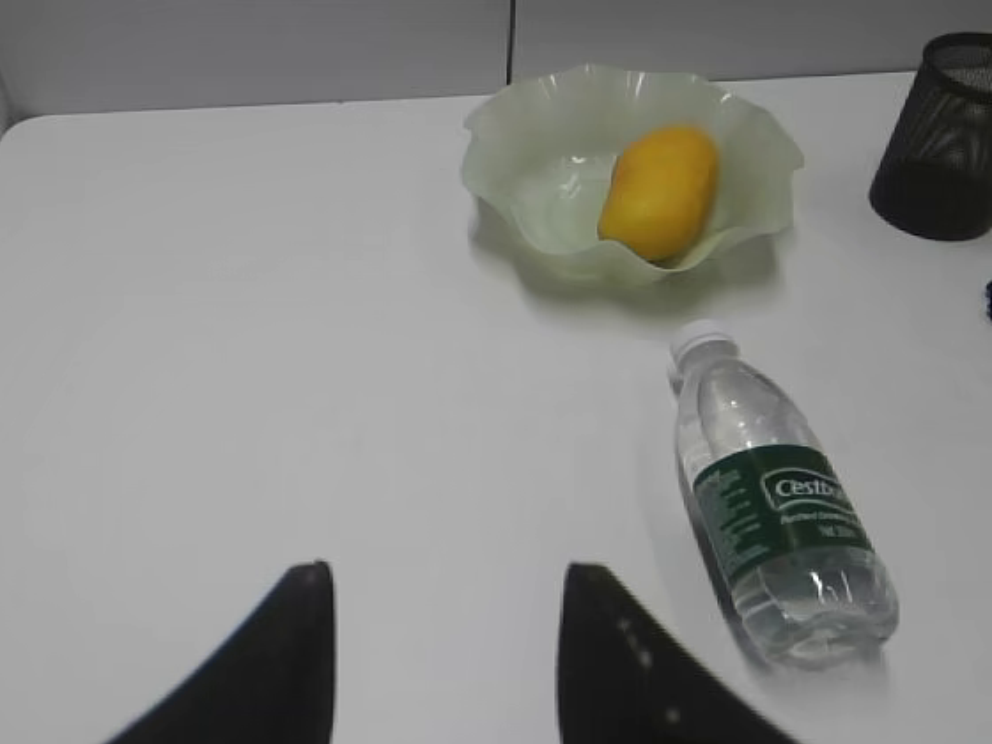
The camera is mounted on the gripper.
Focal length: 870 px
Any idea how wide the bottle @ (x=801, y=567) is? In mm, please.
Approximately 58 millimetres
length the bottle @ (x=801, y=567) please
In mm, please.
Approximately 173 millimetres
